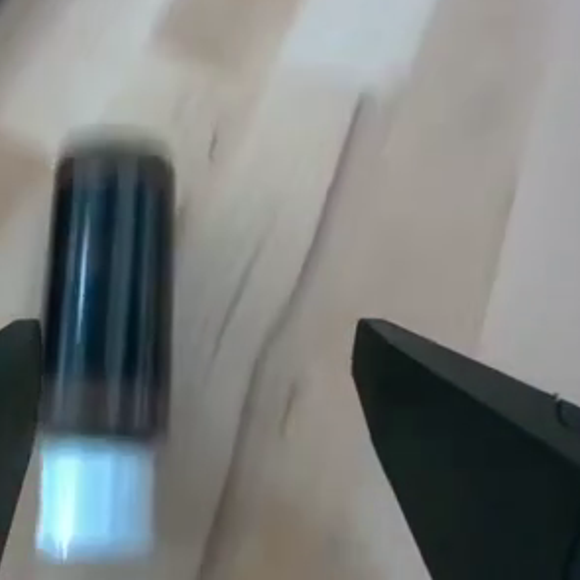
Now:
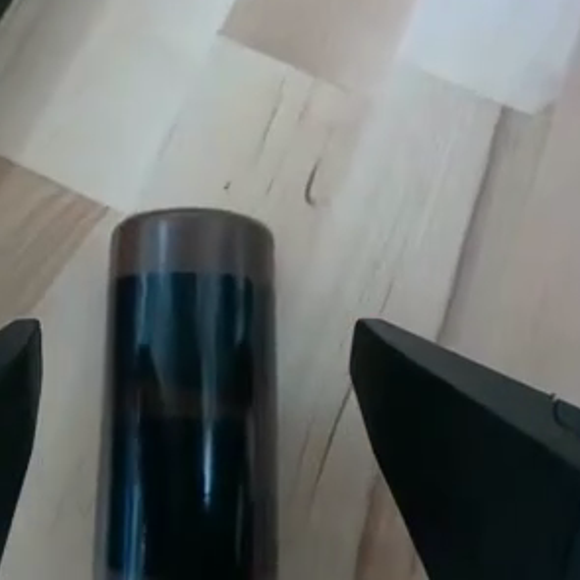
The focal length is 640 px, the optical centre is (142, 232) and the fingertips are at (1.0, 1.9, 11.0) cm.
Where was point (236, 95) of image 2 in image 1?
[159, 80]
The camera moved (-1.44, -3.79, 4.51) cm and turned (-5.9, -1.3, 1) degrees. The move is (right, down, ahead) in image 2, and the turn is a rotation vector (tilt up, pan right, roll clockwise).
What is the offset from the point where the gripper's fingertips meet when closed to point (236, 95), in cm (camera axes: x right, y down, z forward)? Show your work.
Same point in image 1: (159, 80)
Lens distortion: small
Corrected for the turn = (159, 80) rotated by (5.9, 1.3, -1) degrees = (171, 8)
Disparity in y = 8 − 95 = -87 px
Pixels from centre = 8 − 232 = -224 px
Depth = (focal length × move down − pixels from centre × move ahead) / disparity = (640 × (-3.79) − (-224) × 4.51) / (-87) = (-2425.6 − (-1010.24)) / (-87) = -1415.36 / (-87) = 16.3 cm
Right of the camera = (x − centre x) × depth / focal length = (236 − 142) × 16.3 / 640 = 2.4 cm
Down from the camera = (y − centre y) × depth / focal length = (95 − 232) × 16.3 / 640 = -3.5 cm
From the fingertips = (right, down, depth) − fingertips = (2.4, -3.5, 16.3) − (1.0, 1.9, 11.0) = (1.4, -5.4, 5.3) cm
Is that point where the fingertips would close? no
